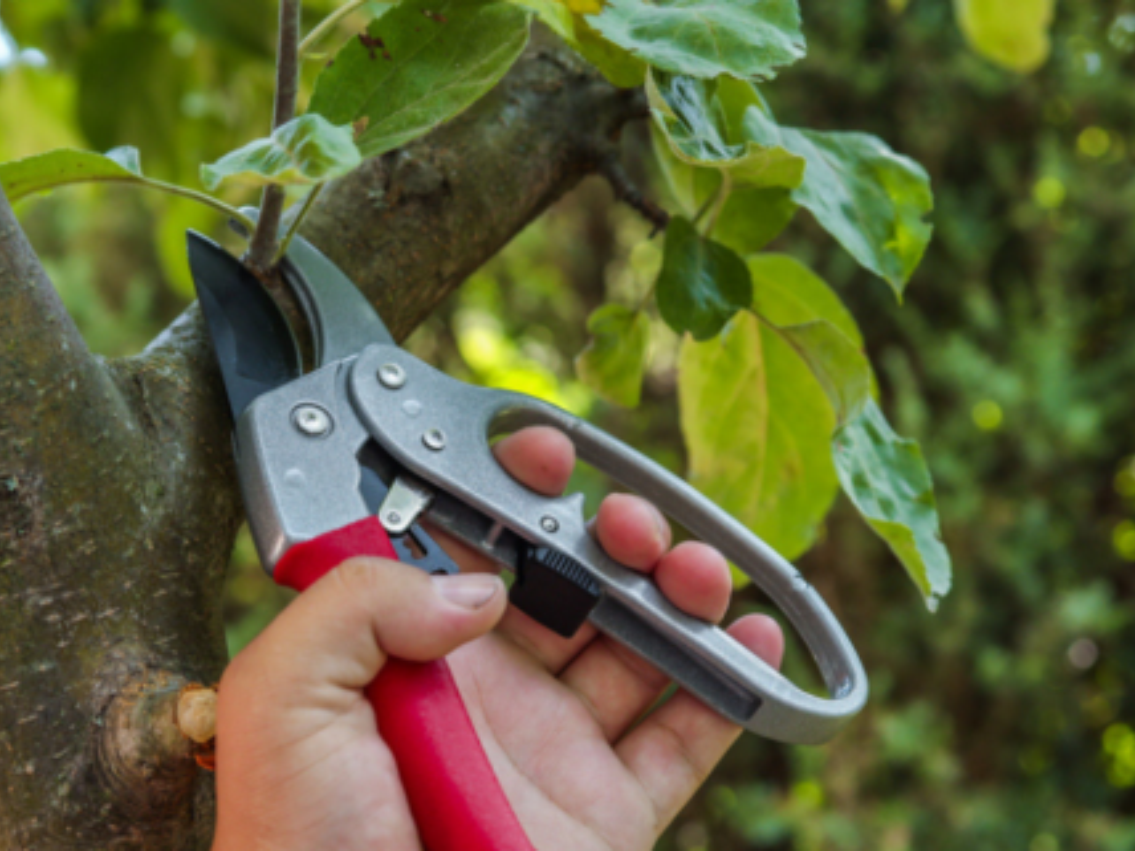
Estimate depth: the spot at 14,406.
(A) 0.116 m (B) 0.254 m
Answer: B
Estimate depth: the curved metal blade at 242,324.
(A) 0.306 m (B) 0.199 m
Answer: A
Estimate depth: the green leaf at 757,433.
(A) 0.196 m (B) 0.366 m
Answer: B
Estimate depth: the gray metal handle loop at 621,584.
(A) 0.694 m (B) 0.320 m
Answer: B
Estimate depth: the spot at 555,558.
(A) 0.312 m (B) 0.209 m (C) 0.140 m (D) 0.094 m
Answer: A
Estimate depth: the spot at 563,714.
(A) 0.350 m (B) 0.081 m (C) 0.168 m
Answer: A
